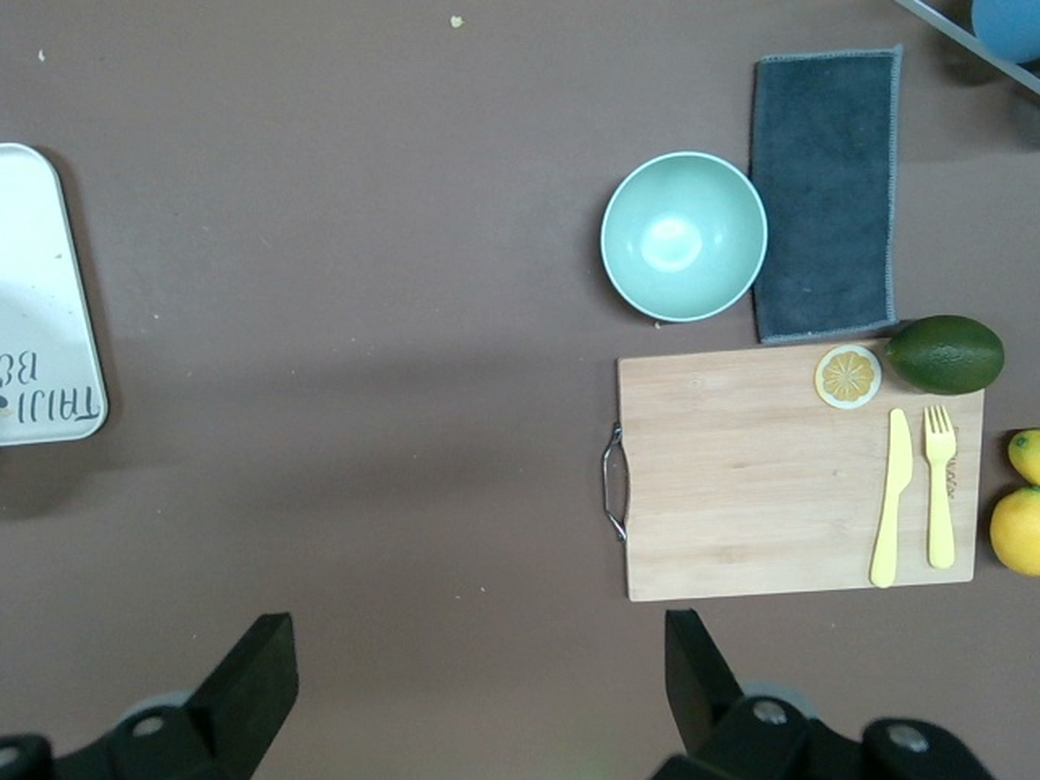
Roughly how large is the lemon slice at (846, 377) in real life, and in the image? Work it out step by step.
Physical span ≈ 5.8 cm
Opposite edges: (824, 400), (871, 353)
Apparent span = √((871 - 824)² + (400 - 353)²) = 66 px
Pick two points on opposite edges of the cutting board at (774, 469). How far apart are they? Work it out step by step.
Physical span ≈ 32.5 cm
Opposite edges: (629, 478), (978, 457)
Apparent span = √((978 - 629)² + (478 - 457)²) = 350 px
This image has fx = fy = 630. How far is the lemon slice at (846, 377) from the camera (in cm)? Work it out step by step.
Depth = focal length · physical span / apparent span = 630 · 5.8 / 66 = 55.4 cm
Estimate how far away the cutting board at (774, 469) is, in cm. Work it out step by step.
Depth = focal length · physical span / apparent span = 630 · 32.5 / 350 = 58.5 cm
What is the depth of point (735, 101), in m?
0.533
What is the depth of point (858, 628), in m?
0.616
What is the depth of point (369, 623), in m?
0.623
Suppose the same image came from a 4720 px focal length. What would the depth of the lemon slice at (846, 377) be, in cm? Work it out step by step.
Depth = focal length · physical span / apparent span = 4720 · 5.8 / 66 = 414.8 cm
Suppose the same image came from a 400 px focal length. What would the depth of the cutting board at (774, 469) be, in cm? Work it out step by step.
Depth = focal length · physical span / apparent span = 400 · 32.5 / 350 = 37.1 cm
